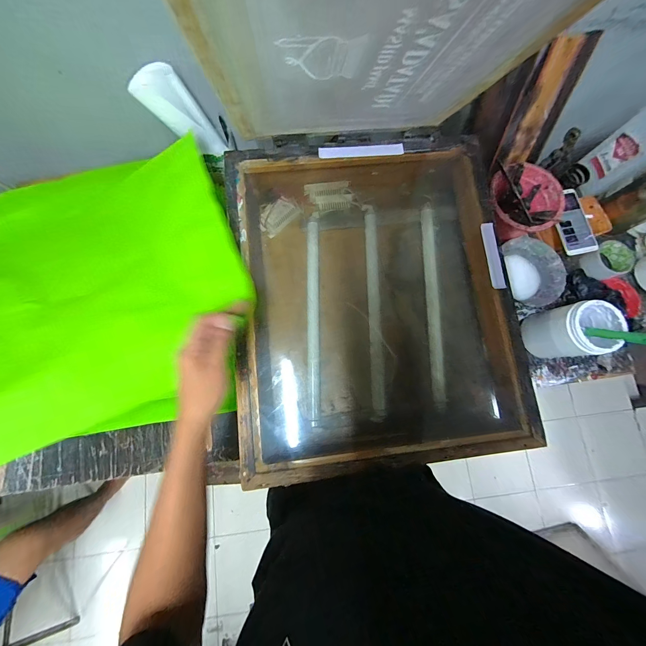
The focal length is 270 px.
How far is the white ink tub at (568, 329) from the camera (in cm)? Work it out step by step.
Endpoints: (521, 336), (628, 324)
Actual span ≈ 21.8 cm
Span in pixels = √((628 − 521)² + (336 − 324)²) = 108 px
Distance from the camera = focal length × actual span / span in pixels = 270 × 21.8 / 108 = 54.5 cm
